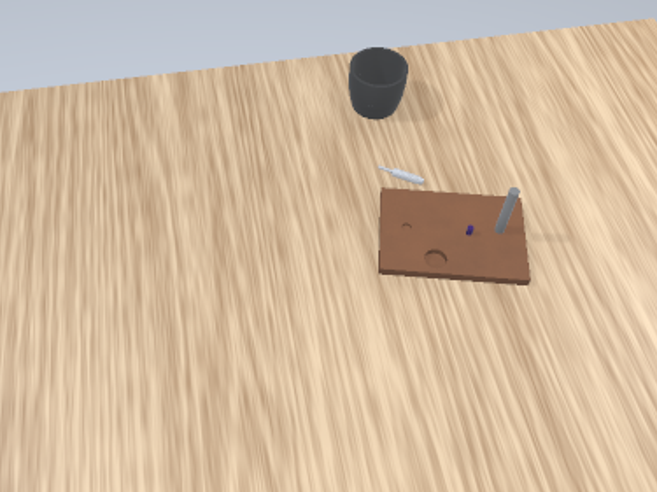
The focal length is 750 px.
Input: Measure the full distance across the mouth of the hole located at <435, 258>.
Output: 1 inch.
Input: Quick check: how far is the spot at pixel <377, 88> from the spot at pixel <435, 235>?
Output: 7 inches.
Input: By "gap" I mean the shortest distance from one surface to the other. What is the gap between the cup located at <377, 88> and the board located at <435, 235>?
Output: 4 inches.
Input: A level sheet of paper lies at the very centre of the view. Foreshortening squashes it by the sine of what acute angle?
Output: 56 deg.
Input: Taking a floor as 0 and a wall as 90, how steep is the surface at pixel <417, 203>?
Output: 0 deg.
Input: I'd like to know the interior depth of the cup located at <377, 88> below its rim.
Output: 2 inches.
